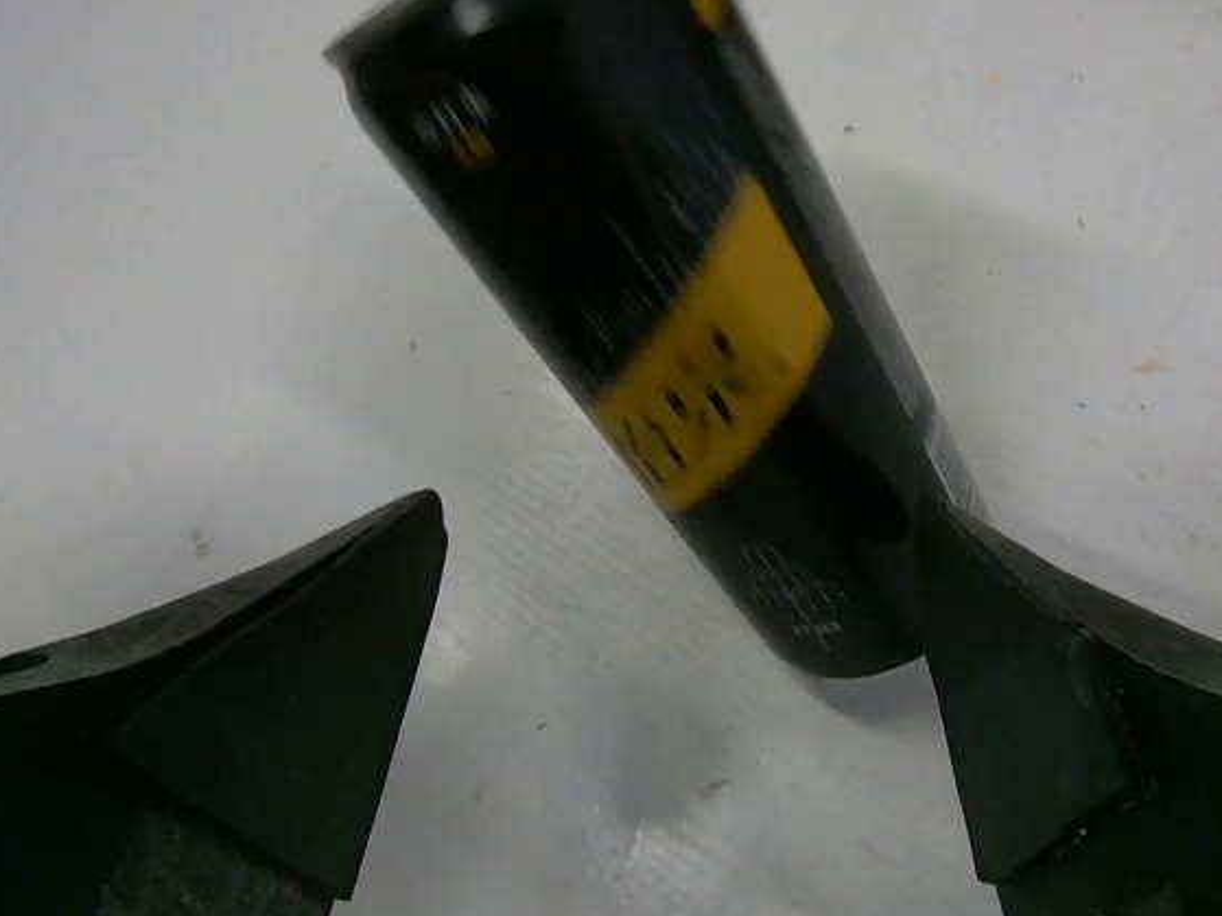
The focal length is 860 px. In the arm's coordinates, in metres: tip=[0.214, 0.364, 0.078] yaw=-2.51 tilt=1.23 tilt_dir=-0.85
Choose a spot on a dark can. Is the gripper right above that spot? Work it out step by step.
Dark can: at (567, 86)
Where the gripper would land: (673, 517)
Offset right in the image ≈ 0.001 m
Offset up in the image ≈ 0.044 m
Image right, in the arm's axes = (cos(yaw), sin(yaw)) = (cos(-2.51), sin(-2.51)) = (-0.807, -0.590)
Image up, in the arm's axes = (-sin(yaw), cos(yaw)) = (0.590, -0.807)
Move = offset right × image right + offset up × image up = 0.001 × (-0.807, -0.590) + 0.044 × (0.590, -0.807) = (0.025, -0.036) m
Goal = tip + move = (0.214, 0.364) + (0.025, -0.036) = (0.239, 0.328) m
Distance to move = √(0.025² + (-0.036)²) = 0.044 m
Lined up (within 0.02 m)? 0.044 ≥ 0.02, so no
